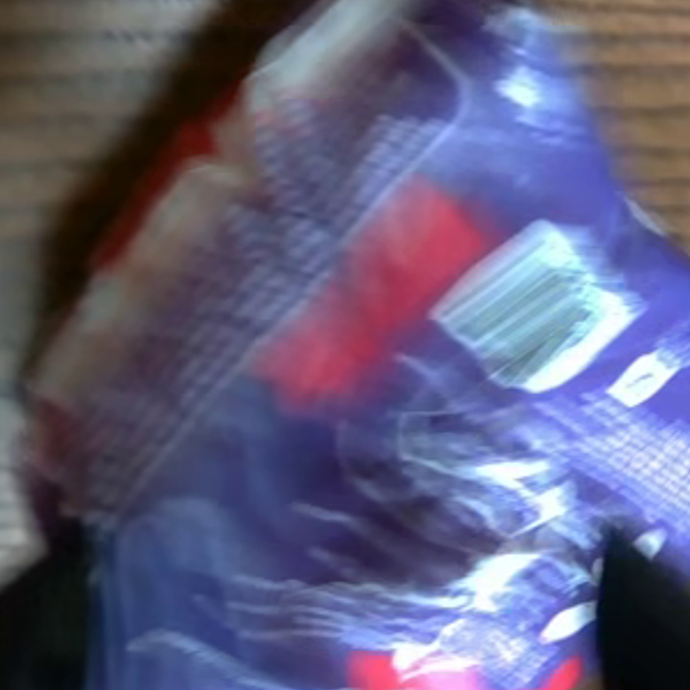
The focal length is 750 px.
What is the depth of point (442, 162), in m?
0.091
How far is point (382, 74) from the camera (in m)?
0.092
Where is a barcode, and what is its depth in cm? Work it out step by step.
Position in the image: (537, 311)
Edges: (481, 363), (597, 251)
Size in the image = √((597 − 481)² + (363 − 251)²) = 161 px
Actual size ≈ 2.2 cm
Distance from the camera = focal length × actual size / size in the image = 750 × 2.2 / 161 = 10.2 cm
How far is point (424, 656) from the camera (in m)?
0.124
